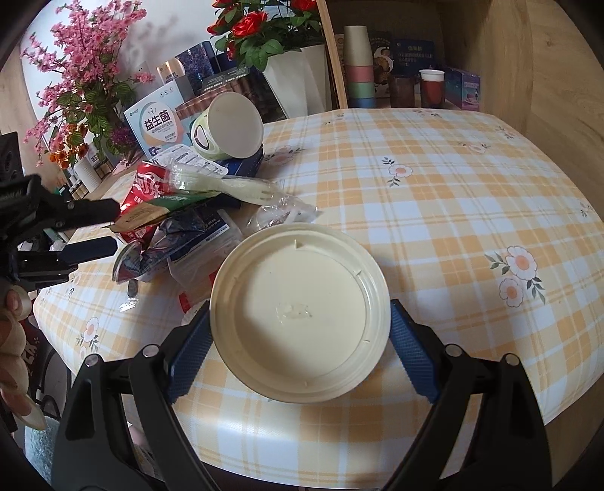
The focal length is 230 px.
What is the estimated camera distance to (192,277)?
197 mm

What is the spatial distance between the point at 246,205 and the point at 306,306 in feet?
0.602

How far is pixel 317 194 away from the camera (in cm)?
25.7

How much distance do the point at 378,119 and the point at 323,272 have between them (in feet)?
1.305

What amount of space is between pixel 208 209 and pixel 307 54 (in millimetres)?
421

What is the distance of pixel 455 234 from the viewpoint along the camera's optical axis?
17.9 centimetres

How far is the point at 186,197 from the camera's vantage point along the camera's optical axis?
0.650 ft

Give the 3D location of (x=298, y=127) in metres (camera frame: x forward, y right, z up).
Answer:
(0.432, -0.008, 0.232)

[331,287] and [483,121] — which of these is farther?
[483,121]

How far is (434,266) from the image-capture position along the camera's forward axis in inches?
6.45

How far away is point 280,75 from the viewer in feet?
1.403

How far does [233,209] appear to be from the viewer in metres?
0.265

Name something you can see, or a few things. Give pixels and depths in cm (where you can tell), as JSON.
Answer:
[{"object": "green paper cup", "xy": [227, 129], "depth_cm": 23.2}, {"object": "dark crumpled wrapper", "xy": [177, 234], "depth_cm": 20.7}, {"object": "cream plastic lid", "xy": [300, 325], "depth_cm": 11.1}, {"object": "checked tablecloth", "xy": [434, 210], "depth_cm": 20.3}, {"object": "clear plastic fork", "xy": [241, 187]}]

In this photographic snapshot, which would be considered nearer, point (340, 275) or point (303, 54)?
point (340, 275)

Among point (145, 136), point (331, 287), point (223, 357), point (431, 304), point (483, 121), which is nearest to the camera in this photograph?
point (223, 357)

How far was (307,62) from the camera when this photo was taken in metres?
0.403

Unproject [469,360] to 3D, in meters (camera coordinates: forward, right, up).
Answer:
(0.059, 0.060, -0.043)

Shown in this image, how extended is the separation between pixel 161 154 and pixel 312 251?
0.318 m
